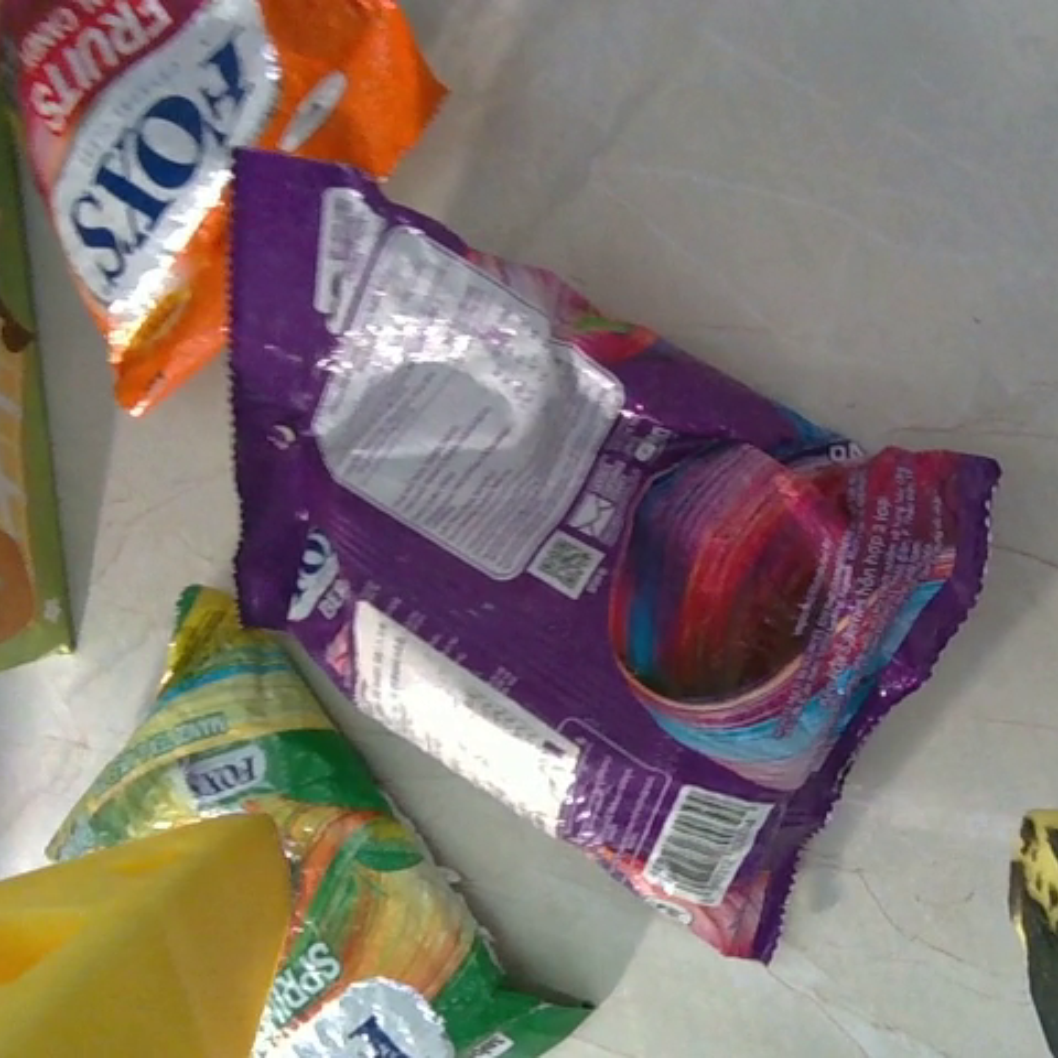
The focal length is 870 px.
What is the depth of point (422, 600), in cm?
18.4
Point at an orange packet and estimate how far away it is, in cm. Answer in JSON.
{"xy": [137, 98], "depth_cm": 19.7}
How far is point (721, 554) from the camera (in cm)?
16.2
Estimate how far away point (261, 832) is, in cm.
8.8
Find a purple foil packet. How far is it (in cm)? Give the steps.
Pixel: (640, 596)
Edges: (236, 423), (880, 716)
Size in the image = √((880 - 236)² + (716 - 423)²) = 708 px
Physical size ≈ 15.3 cm
Depth = focal length · physical size / size in the image = 870 · 15.3 / 708 = 18.8 cm
